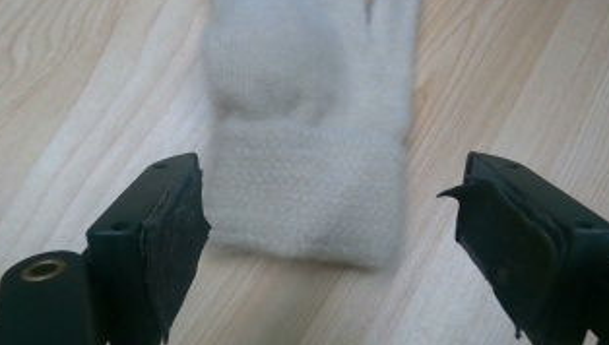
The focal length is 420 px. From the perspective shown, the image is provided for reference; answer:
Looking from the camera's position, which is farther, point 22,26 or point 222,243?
point 22,26

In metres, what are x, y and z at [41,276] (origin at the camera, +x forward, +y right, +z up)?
(0.069, -0.044, -0.017)

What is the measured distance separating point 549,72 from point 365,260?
0.435ft

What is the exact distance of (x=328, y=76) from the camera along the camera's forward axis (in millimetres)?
170

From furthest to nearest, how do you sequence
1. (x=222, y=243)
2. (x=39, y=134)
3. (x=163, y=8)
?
1. (x=163, y=8)
2. (x=39, y=134)
3. (x=222, y=243)

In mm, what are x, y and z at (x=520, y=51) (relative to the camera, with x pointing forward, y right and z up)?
(206, 105, 59)

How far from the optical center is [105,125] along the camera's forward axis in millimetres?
173

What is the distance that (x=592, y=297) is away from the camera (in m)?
0.073

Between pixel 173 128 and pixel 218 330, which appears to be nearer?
pixel 218 330

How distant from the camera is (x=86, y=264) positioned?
2.82 inches

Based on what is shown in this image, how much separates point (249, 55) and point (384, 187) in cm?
7.2

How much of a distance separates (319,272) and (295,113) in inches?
2.40

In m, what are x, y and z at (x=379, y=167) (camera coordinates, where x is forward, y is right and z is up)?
(0.163, 0.029, 0.002)

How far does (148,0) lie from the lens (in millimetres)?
199

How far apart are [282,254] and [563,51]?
0.568 feet

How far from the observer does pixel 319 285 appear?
15.7 cm

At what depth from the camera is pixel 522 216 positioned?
82 mm

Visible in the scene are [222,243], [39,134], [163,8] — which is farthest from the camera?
[163,8]

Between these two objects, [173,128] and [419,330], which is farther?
[173,128]

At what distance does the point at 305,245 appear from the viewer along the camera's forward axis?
14.7 centimetres

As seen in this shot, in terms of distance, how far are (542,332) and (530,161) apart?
0.411 feet

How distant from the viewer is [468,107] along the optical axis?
192 millimetres

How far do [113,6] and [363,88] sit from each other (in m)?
0.122
